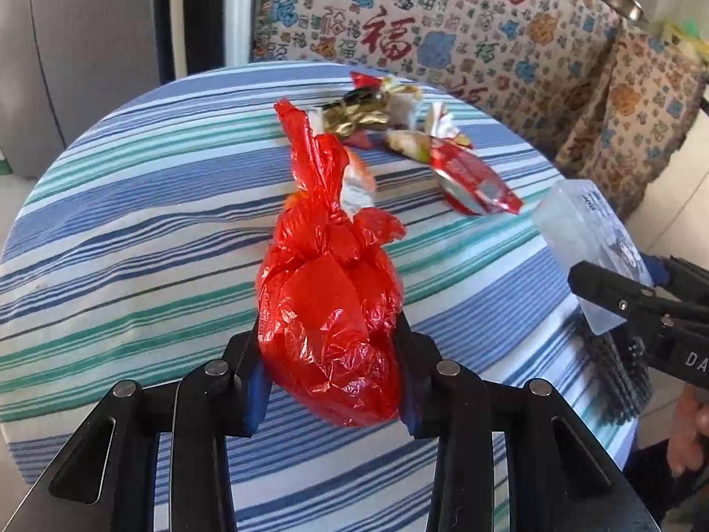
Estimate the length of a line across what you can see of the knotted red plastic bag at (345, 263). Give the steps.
Actual size ≈ 4.8 cm
Edge pixels: (263, 261), (392, 265)
Size in pixels = √((392 - 263)² + (265 - 261)²) = 129 px
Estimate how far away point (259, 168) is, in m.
0.251
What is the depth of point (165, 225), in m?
0.198
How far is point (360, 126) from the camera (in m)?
0.268
